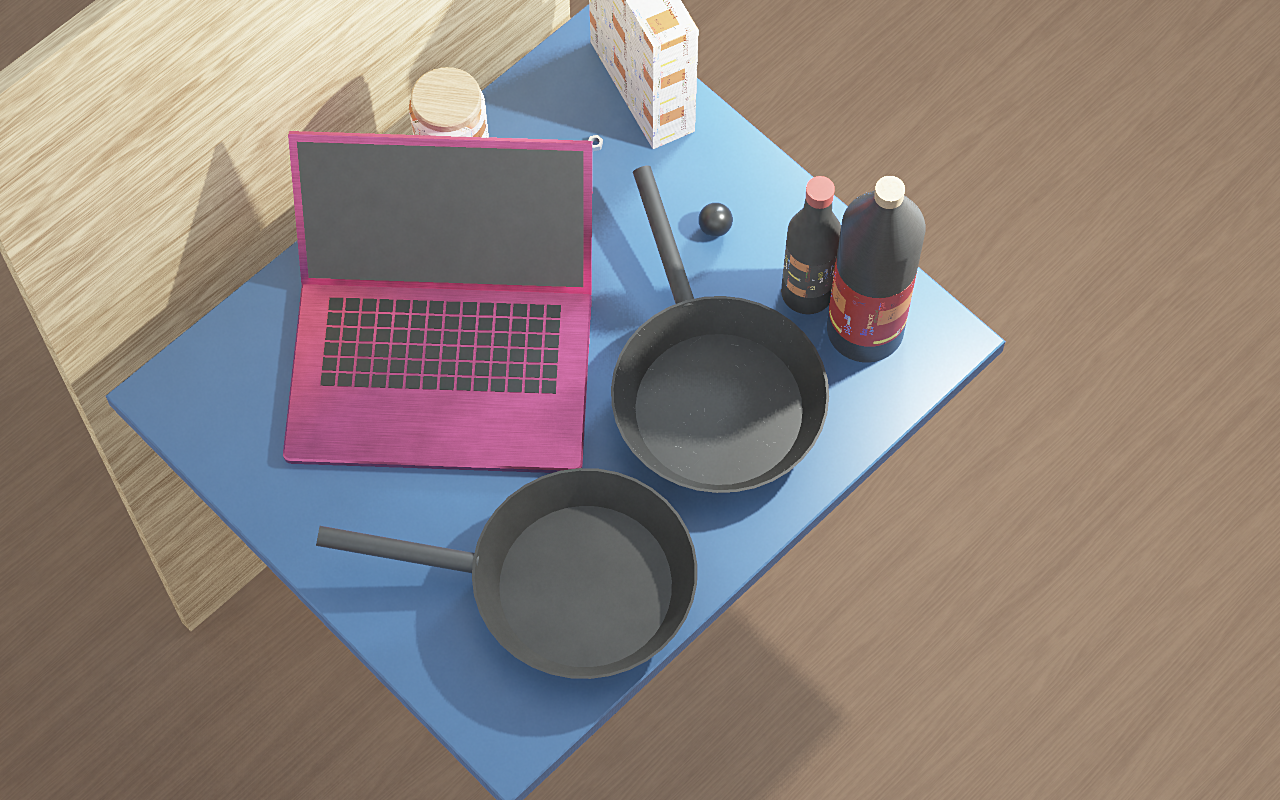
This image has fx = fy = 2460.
[request] Which is farther from the spot the photo was taken from, the point at <760, 745> or the laptop at <441, 302>? Tell me briefly.
[reply] The point at <760, 745> is more distant.
[request] Which is farther from the spot the photo was taken from, the point at <1138, 101> or the bottle at <811, 250>? Tell me briefly.
[reply] The point at <1138, 101> is more distant.
[request] Which is farther from the spot the photo was taken from, the ball at <715, 219> or the point at <1226, 754>? Tell me briefly.
[reply] The point at <1226, 754> is more distant.
[request] How far away does the box at <650, 62> sit from the point where this was shot? Tell me briefly.
[reply] The box at <650, 62> sits about 2.73 metres away.
[request] depth of the point at <359, 366>
Tell me briefly.
[reply] Maybe 2.75 metres.
